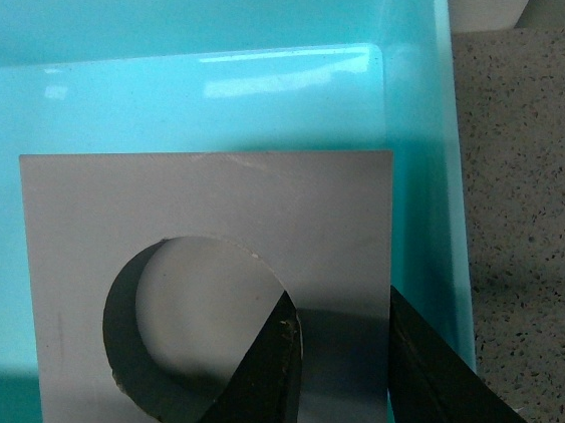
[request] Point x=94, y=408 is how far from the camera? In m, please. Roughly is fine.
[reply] 0.10 meters
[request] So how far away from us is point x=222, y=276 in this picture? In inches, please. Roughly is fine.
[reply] 4 inches
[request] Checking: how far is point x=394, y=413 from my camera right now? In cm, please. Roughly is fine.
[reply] 8 centimeters
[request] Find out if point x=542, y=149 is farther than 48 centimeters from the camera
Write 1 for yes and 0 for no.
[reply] 0
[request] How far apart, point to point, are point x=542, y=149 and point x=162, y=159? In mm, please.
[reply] 196 millimeters
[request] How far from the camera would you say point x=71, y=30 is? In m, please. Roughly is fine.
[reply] 0.23 meters
